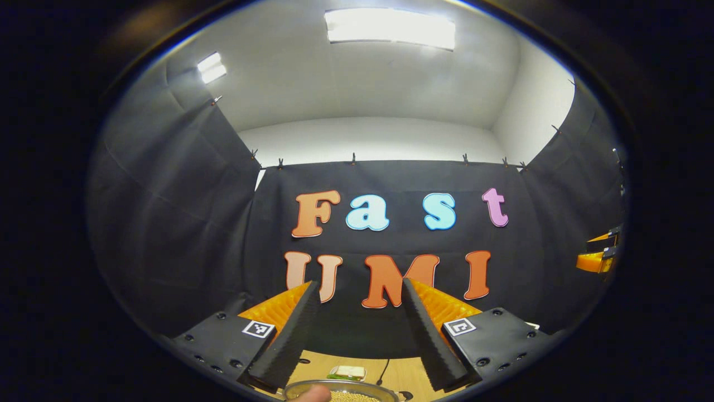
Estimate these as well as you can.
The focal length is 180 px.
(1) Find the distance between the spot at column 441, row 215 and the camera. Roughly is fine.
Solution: Somewhere near 82cm.
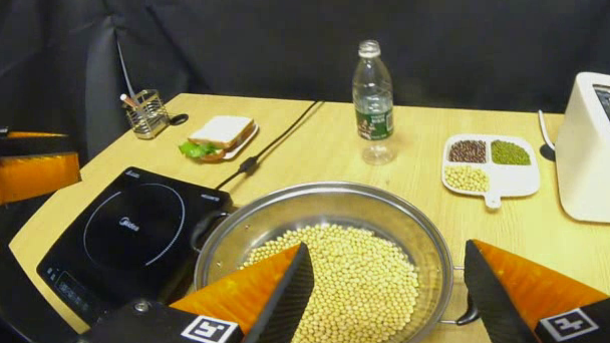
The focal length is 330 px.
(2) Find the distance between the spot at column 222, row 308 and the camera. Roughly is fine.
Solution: Somewhere near 11cm.
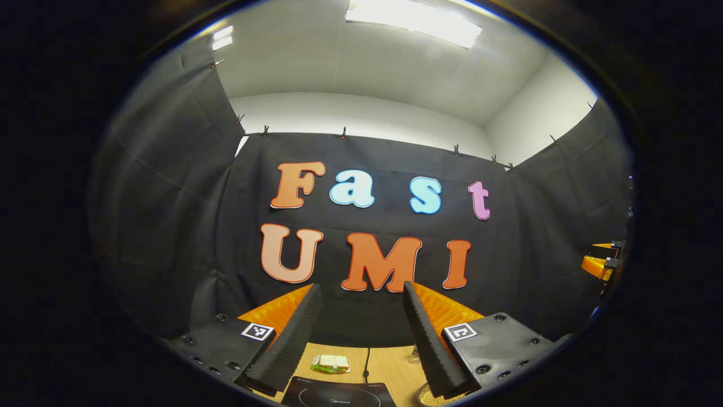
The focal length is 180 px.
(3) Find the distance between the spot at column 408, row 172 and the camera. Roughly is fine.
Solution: Somewhere near 94cm.
